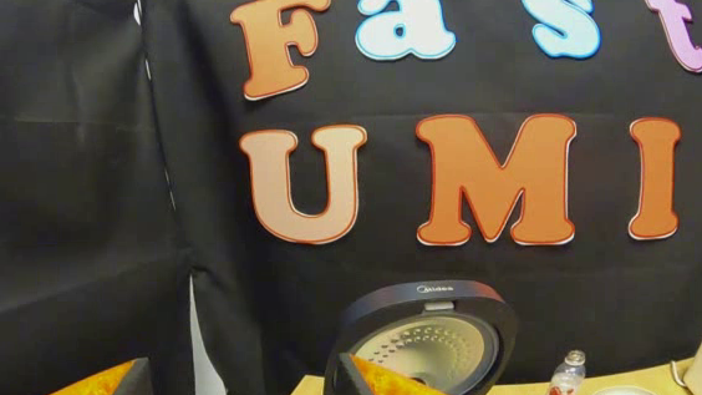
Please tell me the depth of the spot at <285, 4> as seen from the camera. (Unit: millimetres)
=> 929 millimetres.
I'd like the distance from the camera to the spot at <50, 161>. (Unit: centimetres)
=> 60.9 centimetres.
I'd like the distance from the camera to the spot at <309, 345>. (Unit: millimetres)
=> 1020 millimetres.
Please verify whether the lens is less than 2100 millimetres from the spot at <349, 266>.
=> Yes.
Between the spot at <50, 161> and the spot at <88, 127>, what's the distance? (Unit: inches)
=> 6.3 inches.
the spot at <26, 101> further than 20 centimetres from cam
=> Yes.
